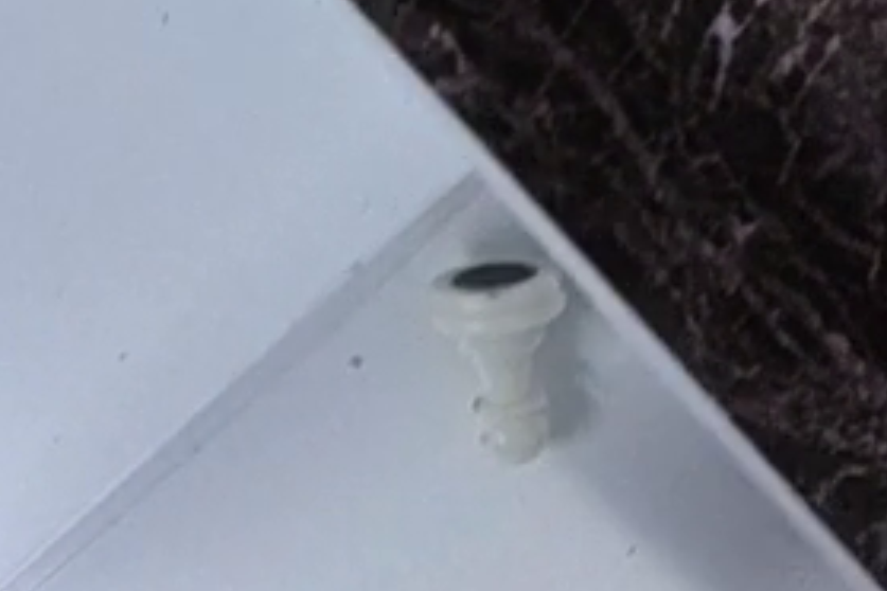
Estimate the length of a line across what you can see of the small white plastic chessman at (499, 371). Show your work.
Actual size ~ 2.4 cm
Endpoints: (499, 262), (499, 455)
Size in the image = 455 - 262 = 193 px
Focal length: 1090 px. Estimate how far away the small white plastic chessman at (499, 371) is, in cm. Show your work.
Distance from the camera = focal length * actual size / size in the image = 1090 * 2.4 / 193 = 13.6 cm
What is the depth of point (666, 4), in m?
0.134
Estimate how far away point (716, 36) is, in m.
0.134
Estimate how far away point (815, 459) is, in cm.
13.1
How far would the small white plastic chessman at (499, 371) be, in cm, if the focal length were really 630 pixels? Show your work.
Distance from the camera = focal length * actual size / size in the image = 630 * 2.4 / 193 = 7.8 cm
